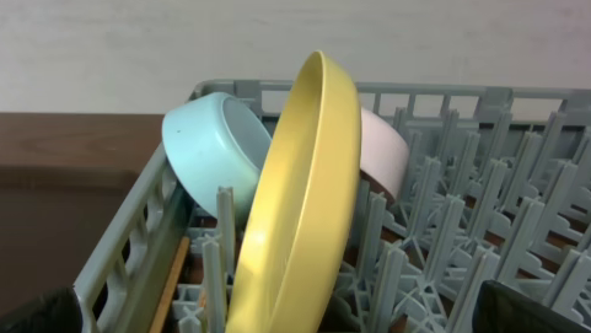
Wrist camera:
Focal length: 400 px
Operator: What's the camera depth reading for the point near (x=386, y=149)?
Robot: Depth: 12.9 inches.
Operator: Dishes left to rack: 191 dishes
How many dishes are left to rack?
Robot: 191 dishes
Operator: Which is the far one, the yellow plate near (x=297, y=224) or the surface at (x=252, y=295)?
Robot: It would be the surface at (x=252, y=295).
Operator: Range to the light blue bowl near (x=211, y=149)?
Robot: Around 11.7 inches.
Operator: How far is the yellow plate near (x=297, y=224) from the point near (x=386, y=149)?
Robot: Estimated: 8.0 inches.
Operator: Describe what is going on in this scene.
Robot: A grey dish rack with rows of upright prongs sits on a dark brown surface in front of a pale wall. It holds a yellow plate, a light blue bowl and a pale pink piece of dishware partly hidden behind the plate. Dark gripper tips show at the lower corners.
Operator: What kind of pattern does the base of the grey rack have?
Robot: It has an open lattice pattern with gaps between the bars.
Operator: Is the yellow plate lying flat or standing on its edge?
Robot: Standing on its edge
